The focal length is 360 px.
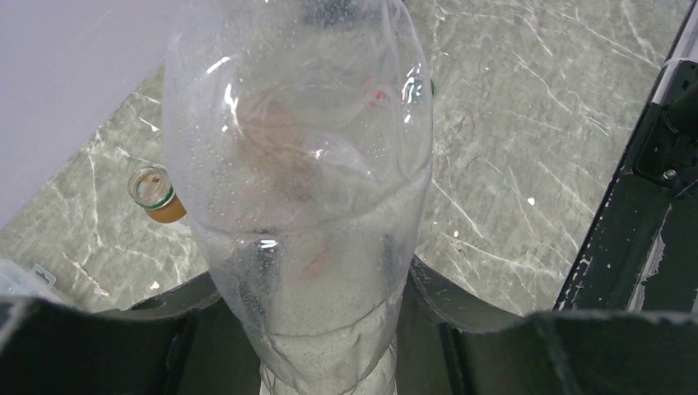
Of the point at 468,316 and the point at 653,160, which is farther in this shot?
the point at 653,160

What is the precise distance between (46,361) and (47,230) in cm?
63.3

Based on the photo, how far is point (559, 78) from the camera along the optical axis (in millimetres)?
516

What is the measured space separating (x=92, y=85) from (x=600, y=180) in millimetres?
745

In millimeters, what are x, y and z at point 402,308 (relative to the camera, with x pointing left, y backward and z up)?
(-16, -107, -33)

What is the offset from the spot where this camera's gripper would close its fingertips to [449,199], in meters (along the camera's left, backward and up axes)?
(-0.139, -0.318, 0.018)

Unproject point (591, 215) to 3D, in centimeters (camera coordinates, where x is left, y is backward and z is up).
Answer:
(-30.3, -43.8, -1.9)

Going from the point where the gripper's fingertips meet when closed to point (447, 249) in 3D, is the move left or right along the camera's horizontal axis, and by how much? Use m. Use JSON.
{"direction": "right", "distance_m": 0.130}

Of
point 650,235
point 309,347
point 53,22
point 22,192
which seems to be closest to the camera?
point 309,347

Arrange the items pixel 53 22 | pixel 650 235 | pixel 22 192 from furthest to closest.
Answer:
pixel 22 192 > pixel 53 22 > pixel 650 235

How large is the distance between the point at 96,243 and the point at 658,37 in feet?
2.87

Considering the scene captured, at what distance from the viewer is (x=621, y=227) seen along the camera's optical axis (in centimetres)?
42.7

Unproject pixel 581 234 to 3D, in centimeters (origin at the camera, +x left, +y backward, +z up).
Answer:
(-28.6, -43.1, -4.2)

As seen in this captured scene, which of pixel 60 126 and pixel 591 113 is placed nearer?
pixel 591 113

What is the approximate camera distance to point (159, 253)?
48.5 cm

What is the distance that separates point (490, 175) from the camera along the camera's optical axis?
473mm

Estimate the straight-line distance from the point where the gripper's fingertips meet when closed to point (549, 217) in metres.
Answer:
0.39

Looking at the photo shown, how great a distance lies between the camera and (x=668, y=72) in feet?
1.63

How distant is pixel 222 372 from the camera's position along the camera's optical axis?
3.17 inches

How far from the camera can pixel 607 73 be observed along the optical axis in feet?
1.68

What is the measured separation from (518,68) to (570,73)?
7.1 centimetres

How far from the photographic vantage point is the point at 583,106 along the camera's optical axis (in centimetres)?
49.5

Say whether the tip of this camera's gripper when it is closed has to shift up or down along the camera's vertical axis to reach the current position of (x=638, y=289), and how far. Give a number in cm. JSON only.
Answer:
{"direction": "down", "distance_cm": 8.4}

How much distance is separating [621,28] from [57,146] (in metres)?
0.89

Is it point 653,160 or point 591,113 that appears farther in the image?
point 591,113

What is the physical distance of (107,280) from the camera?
479 millimetres

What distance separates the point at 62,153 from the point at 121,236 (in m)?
0.19
